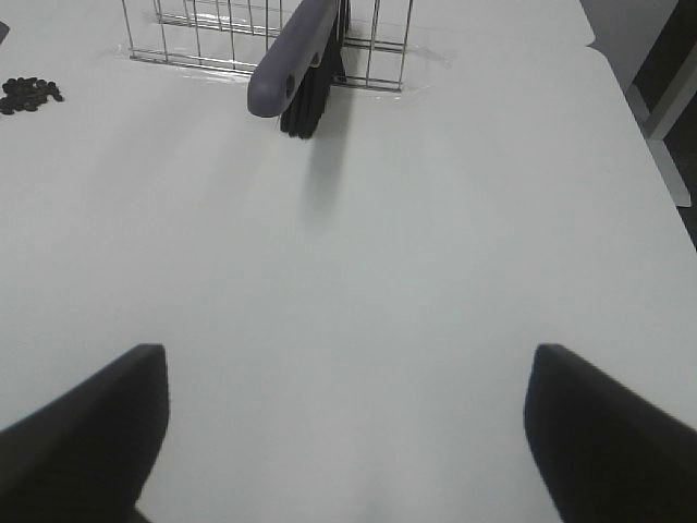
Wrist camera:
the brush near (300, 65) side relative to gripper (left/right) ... left
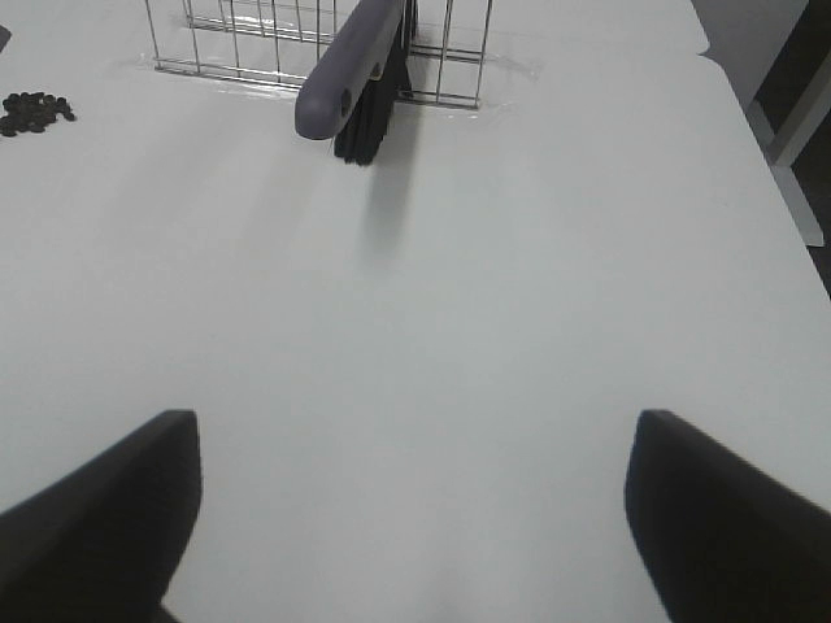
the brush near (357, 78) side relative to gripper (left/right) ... left
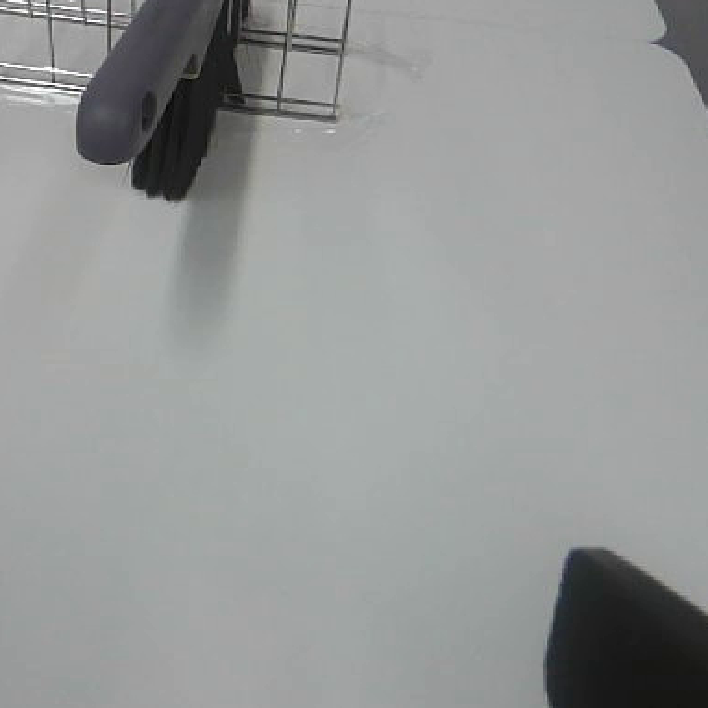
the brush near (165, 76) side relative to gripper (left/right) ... left
